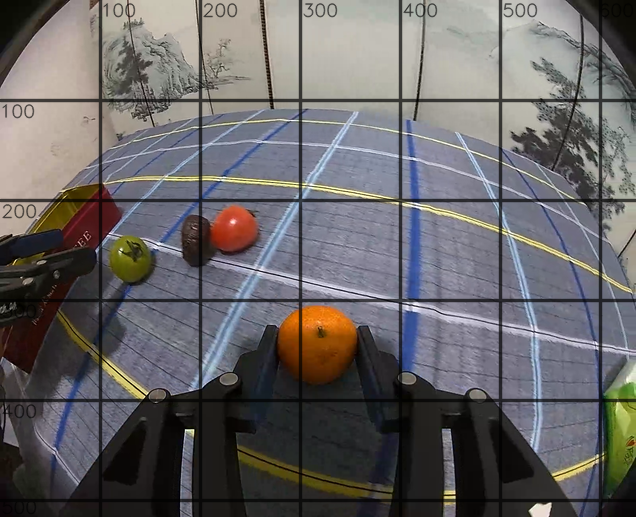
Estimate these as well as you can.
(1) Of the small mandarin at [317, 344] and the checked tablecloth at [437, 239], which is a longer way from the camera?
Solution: checked tablecloth
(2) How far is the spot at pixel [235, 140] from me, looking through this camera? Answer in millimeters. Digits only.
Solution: 331
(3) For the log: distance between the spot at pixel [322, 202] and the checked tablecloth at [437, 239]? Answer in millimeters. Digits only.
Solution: 104
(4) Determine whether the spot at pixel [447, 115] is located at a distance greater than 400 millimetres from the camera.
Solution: Yes
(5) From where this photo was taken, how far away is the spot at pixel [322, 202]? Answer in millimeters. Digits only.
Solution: 211
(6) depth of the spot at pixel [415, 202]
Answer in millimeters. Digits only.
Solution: 210
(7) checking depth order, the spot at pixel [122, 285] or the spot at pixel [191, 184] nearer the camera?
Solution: spot at pixel [122, 285]
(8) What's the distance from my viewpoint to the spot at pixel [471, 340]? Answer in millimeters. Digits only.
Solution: 124
